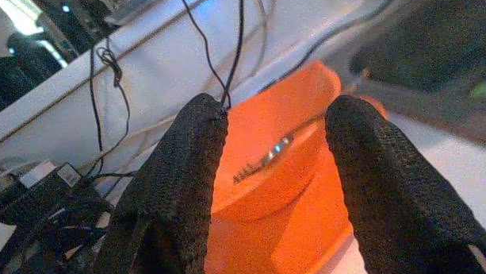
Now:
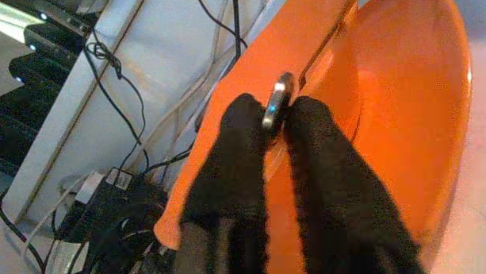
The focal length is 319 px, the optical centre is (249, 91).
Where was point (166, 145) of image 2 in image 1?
[123, 159]
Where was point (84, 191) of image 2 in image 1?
[32, 174]
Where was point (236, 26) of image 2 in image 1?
[229, 81]
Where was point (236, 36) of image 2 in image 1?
[225, 89]
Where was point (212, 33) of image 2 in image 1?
[205, 78]
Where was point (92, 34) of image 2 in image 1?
[104, 40]
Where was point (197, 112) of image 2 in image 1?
hidden
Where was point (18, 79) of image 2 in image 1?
[11, 50]
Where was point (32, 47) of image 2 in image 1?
[41, 29]
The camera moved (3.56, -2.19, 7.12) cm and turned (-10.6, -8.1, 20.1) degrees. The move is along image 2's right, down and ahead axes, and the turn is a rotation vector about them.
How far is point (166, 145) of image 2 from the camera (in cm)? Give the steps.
Same point in image 1: (123, 159)
Lens distortion: small
Without the rotation = (123, 159) rotated by (10.6, 8.1, -20.1) degrees = (194, 127)
Shift in x = 194 - 166 = 28 px
Pixels from centre = 194 - 249 = -55 px
Depth = (focal length * move right - pixels from centre * move ahead) / shift = (319 * 3.56 - (-55) * 7.12) / 28 = (1135.64 - (-391.6)) / 28 = 1527.24 / 28 = 54.5 cm
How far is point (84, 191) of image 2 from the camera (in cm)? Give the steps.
Same point in image 1: (32, 174)
Lens distortion: small
Without the rotation = (32, 174) rotated by (10.6, 8.1, -20.1) degrees = (126, 164)
Shift in x = 126 - 84 = 42 px
Pixels from centre = 126 - 249 = -123 px
Depth = (focal length * move right - pixels from centre * move ahead) / shift = (319 * 3.56 - (-123) * 7.12) / 42 = (1135.64 - (-875.76)) / 42 = 2011.4 / 42 = 47.9 cm
